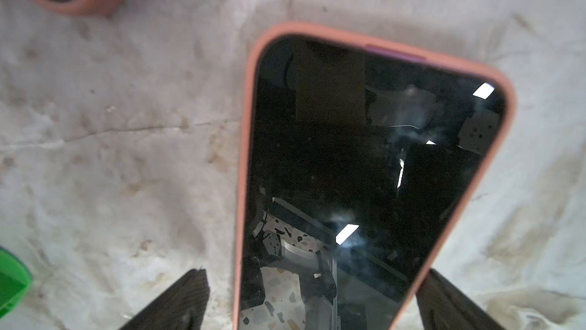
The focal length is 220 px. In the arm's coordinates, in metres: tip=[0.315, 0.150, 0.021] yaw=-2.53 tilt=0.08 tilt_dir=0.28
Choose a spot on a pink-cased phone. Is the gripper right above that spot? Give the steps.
Pink-cased phone: pixel (414, 55)
Going straight down, the gripper lands at: (315, 280)
Error right in the picture ≈ 0.026 m
Error up in the picture ≈ 0.083 m
Picture right, in the arm's axes = (cos(yaw), sin(yaw)) = (cos(-2.53), sin(-2.53)) = (-0.819, -0.574)
Picture up, in the arm's axes = (-sin(yaw), cos(yaw)) = (0.574, -0.819)
Move = error right · picture right + error up · picture up = 0.026 · (-0.819, -0.574) + 0.083 · (0.574, -0.819) = (0.026, -0.083) m
Target = tip + move = (0.315, 0.150) + (0.026, -0.083) = (0.341, 0.067) m
Length of the move = √(0.026² + (-0.083)²) = 0.087 m
Lined up (within 0.02 m)? 0.087 ≥ 0.02, so no
